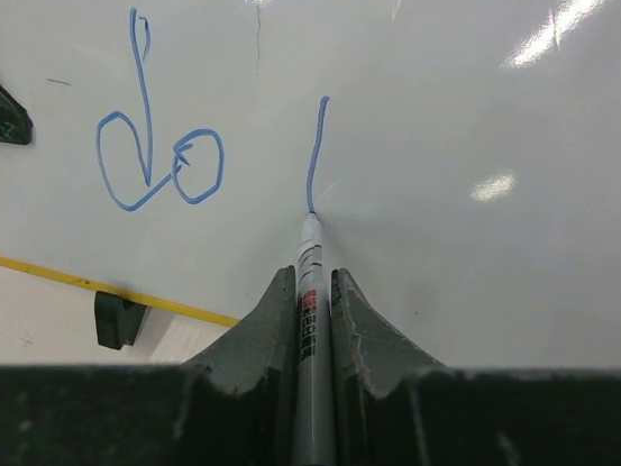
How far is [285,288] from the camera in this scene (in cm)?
12.4

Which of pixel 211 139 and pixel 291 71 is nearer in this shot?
pixel 291 71

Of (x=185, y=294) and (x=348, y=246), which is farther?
(x=185, y=294)

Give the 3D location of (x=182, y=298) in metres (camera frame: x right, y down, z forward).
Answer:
(-0.066, 0.034, 0.253)

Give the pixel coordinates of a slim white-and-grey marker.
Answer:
[309, 246]

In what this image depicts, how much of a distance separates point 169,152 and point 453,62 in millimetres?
127

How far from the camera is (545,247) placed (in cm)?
19.8

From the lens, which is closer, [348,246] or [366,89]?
[366,89]

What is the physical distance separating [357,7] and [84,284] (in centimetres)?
20.0

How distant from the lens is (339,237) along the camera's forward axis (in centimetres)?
21.8

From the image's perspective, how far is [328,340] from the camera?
11.1 cm

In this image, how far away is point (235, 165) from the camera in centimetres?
21.5

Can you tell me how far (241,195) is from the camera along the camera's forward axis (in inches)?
8.69

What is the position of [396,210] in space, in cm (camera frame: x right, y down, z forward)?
(3.7, -1.0, 20.6)

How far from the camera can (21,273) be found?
28.8cm

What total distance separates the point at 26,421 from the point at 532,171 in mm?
190

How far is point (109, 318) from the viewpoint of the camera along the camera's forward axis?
0.821 ft

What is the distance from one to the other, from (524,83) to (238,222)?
0.437 feet
